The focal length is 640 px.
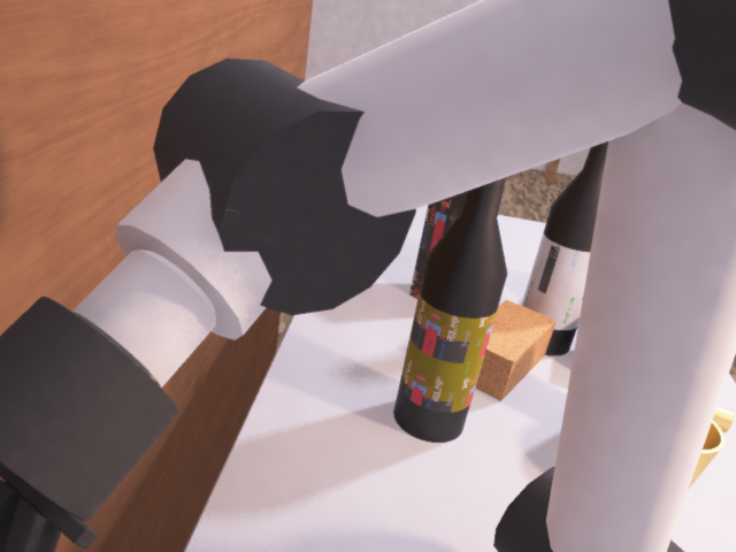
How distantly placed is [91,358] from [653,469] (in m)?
0.277

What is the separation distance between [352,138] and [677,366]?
0.179m

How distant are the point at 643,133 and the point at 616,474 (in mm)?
183

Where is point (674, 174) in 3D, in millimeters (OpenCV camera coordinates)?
(116, -39, 253)

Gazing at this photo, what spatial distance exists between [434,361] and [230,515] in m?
0.232

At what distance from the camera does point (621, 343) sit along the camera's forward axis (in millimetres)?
304

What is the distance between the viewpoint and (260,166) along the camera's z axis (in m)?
0.237

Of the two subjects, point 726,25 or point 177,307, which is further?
point 177,307

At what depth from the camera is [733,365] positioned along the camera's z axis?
227.2 centimetres

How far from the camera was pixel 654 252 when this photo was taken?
273 mm

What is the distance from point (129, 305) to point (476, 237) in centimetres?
38.9

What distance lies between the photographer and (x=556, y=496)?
401 mm

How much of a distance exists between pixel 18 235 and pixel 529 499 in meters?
0.384

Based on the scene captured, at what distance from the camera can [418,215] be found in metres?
1.232

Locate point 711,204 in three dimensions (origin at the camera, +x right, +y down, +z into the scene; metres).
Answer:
(0.130, -0.027, 0.253)

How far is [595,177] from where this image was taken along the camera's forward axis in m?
0.764

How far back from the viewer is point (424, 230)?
89.1cm

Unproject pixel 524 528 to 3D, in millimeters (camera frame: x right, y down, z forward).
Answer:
(104, 168, 436)

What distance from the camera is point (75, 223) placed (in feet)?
1.563
